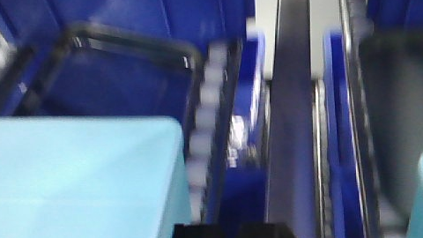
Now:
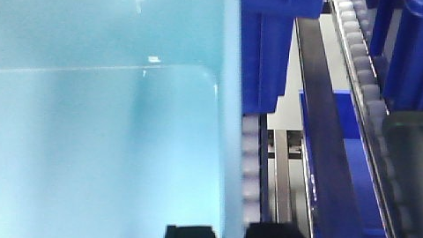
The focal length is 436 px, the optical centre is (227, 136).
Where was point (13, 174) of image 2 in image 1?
out of view
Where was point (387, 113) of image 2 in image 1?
[372, 34]
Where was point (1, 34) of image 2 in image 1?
out of view
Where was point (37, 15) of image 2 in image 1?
out of view
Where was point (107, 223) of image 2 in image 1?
out of view
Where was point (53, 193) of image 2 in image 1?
out of view
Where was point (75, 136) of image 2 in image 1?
out of view
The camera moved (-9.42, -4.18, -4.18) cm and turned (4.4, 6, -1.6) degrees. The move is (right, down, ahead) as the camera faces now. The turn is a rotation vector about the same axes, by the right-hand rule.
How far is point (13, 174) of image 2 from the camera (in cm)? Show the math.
Same point in image 1: out of view, so can't triangulate
Depth by eye ~ 21.4 cm
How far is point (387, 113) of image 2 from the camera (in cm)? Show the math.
Same point in image 1: (372, 34)
Lens distortion: small
Without the rotation = (372, 34) rotated by (-4.4, -6, 1.6) degrees = (323, 74)
Disparity in x = 323 - 387 = -64 px
Pixels from centre = 323 - 227 = 96 px
Depth = (focal length * move right - pixels from centre * move ahead) / disparity = (436 * (-9.42) - 96 * (-4.18)) / (-64) = (-4107.12 - (-401.28)) / (-64) = -3705.84 / (-64) = 57.9 cm
